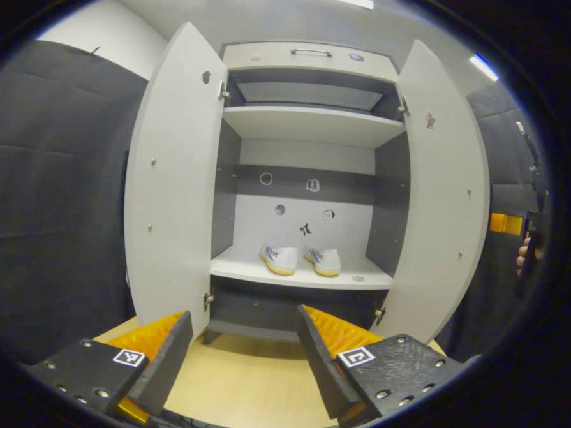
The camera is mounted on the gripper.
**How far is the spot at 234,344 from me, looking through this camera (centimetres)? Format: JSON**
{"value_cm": 58.5}

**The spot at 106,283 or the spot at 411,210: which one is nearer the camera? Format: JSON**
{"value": "spot at 411,210"}

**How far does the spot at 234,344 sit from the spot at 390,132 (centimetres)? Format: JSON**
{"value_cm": 95.1}

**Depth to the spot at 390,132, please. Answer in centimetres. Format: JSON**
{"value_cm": 51.3}

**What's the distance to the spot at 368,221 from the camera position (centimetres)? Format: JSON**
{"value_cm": 74.8}

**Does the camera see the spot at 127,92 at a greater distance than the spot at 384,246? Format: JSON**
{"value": true}

